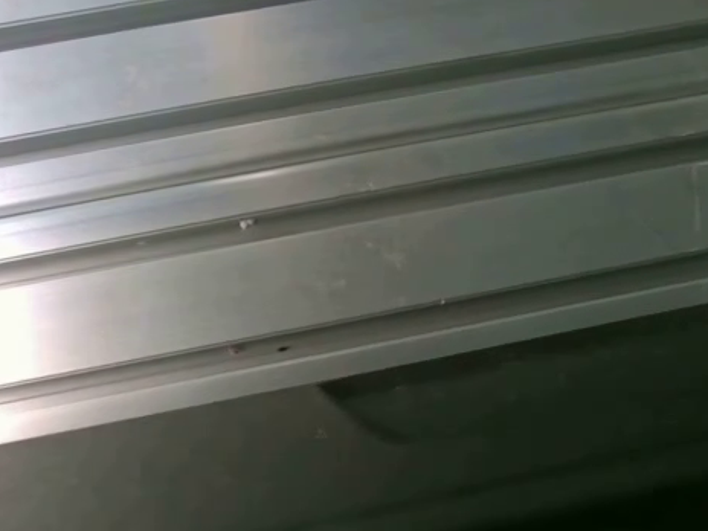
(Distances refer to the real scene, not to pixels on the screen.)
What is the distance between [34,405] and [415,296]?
0.427ft

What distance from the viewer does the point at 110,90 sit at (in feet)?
0.66

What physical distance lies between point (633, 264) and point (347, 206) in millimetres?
102

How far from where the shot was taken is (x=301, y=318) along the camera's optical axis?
0.20m

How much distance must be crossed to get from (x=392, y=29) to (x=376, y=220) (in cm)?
6.7

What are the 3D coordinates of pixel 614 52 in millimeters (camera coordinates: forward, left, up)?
(224, -92, 75)

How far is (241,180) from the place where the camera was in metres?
0.20

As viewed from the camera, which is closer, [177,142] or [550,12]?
[177,142]

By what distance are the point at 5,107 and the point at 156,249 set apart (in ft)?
0.23

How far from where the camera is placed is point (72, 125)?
0.20 m

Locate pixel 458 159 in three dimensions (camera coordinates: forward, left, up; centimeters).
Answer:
(21.3, -3.5, 3.6)

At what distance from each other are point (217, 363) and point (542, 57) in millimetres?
154

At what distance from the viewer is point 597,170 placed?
0.22 meters

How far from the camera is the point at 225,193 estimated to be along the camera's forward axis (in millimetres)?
202

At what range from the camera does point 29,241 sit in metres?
0.19

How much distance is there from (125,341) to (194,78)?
9.1 centimetres

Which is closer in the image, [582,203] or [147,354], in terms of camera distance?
[147,354]

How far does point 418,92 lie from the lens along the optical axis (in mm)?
214

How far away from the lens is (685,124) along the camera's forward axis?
224 mm

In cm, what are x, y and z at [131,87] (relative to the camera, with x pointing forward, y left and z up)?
(20.2, 7.5, 6.0)

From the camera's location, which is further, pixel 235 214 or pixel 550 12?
pixel 550 12
